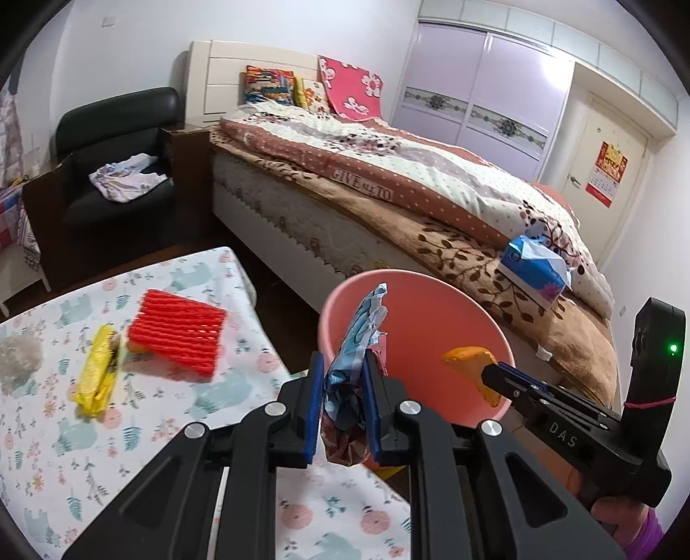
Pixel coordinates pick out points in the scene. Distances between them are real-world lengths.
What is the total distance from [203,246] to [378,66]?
2451 mm

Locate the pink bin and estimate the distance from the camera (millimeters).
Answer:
(431, 310), 354 millimeters

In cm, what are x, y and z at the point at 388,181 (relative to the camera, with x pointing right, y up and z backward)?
(10.3, 25.3, -56.4)

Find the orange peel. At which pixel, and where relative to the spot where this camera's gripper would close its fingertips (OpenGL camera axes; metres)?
(468,356), offset (0.096, -0.014, -0.052)

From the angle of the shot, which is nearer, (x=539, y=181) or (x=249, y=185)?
(x=249, y=185)

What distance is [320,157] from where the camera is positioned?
67.8 centimetres

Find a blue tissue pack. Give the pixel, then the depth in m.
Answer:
[535, 271], 0.383 m

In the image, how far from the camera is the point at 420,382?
1.336ft

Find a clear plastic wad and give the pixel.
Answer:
(20, 360)

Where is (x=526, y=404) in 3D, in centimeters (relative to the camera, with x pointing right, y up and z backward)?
(11.4, -7.0, -12.5)

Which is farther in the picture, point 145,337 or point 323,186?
point 323,186

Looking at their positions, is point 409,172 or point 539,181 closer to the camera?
point 409,172

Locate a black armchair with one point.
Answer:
(118, 128)

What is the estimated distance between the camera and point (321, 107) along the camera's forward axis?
1602mm

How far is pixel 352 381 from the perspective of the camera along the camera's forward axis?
0.107m

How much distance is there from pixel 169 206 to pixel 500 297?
1220 millimetres

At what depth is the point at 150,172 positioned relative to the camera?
2.858ft

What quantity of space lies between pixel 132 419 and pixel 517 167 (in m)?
2.860

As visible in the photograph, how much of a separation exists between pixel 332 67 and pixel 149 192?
178.3 cm

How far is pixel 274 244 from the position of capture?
0.875m

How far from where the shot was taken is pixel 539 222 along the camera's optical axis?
44.2 cm

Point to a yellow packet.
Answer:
[99,375]

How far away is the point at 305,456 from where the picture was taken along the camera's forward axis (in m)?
0.062
